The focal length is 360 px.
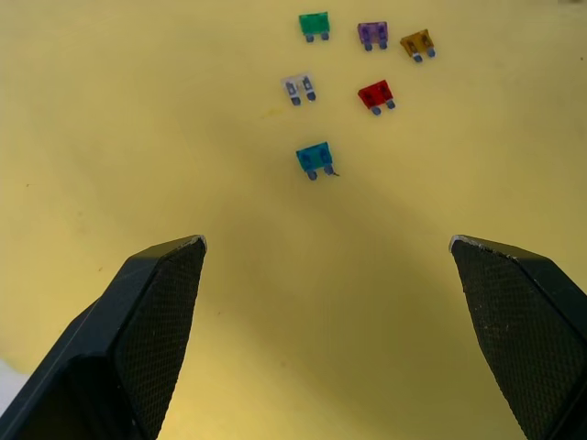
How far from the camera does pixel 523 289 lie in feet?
0.235

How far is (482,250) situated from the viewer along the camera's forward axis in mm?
88

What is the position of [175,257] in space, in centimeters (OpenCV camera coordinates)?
(-2.6, 0.9, 8.0)

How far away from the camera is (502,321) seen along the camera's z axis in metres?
0.079

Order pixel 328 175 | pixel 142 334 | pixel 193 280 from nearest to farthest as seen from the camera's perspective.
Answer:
1. pixel 142 334
2. pixel 193 280
3. pixel 328 175

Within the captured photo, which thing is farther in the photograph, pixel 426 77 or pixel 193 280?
pixel 426 77

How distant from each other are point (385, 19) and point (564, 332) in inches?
9.13

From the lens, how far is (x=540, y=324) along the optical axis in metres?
0.067

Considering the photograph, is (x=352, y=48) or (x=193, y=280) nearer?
(x=193, y=280)

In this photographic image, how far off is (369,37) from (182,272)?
0.668 feet

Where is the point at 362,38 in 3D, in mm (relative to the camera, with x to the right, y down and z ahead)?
(45, -113, 225)

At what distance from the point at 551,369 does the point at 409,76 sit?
20.2 cm

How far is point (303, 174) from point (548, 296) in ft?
0.485

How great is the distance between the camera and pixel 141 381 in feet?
0.209

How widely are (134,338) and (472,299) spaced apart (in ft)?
0.268

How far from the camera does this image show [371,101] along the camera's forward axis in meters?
0.212

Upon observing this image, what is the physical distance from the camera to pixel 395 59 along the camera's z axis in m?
0.230

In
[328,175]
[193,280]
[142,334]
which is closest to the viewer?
[142,334]

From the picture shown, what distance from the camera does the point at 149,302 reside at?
0.066 meters

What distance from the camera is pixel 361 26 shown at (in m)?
0.226

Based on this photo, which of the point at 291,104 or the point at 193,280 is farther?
the point at 291,104

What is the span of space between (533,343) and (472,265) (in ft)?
0.092

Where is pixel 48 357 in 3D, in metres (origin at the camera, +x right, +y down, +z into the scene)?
(-0.038, 0.022, 0.056)
